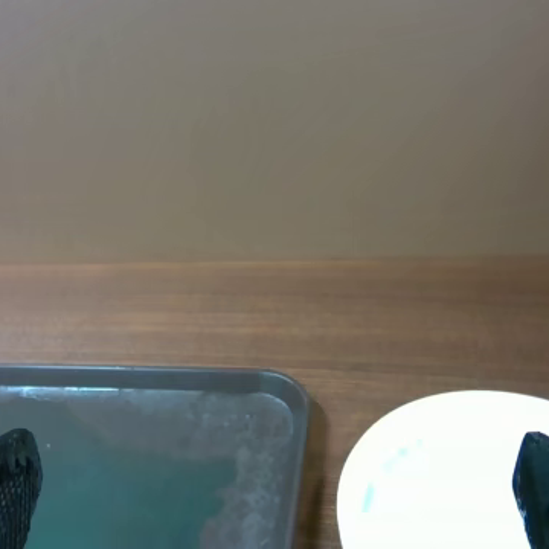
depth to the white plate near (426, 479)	30.4 cm.
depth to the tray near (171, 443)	35.6 cm.
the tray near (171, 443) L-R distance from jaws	Left 7.8 cm.
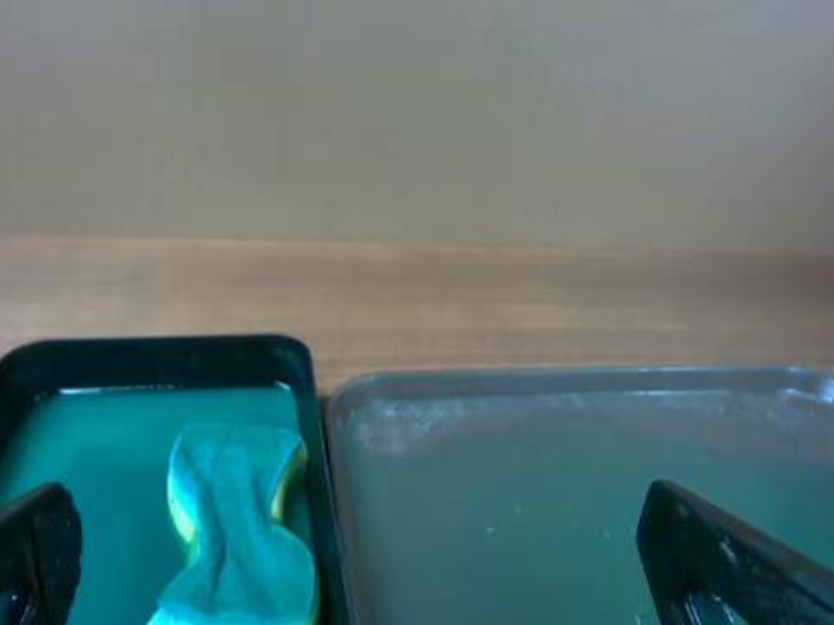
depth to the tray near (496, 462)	34.3 cm.
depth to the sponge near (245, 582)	23.0 cm.
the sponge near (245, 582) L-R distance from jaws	Left 4.7 cm.
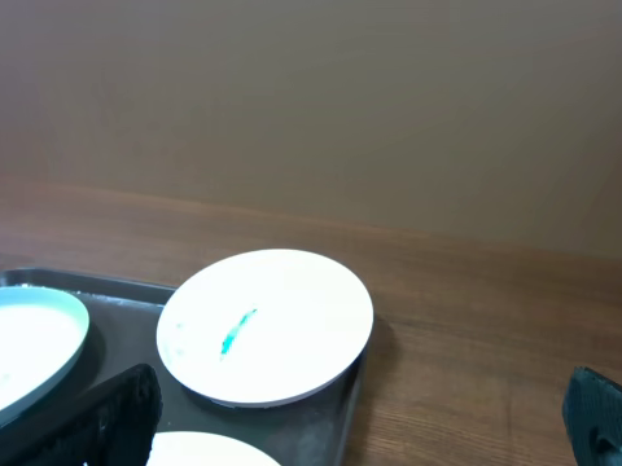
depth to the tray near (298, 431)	29.7 cm.
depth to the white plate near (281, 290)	41.8 cm.
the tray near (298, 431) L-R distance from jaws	Left 4.6 cm.
